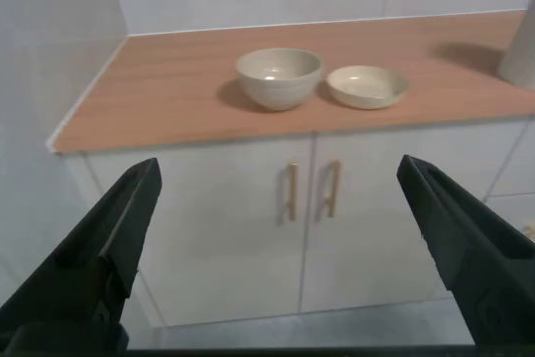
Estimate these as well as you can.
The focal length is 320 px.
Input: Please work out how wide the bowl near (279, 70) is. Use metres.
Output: 0.121 metres
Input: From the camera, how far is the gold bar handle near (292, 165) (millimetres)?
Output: 542 millimetres
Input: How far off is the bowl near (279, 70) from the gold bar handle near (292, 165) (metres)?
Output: 0.175 metres
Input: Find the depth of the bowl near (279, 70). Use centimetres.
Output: 57.6 centimetres
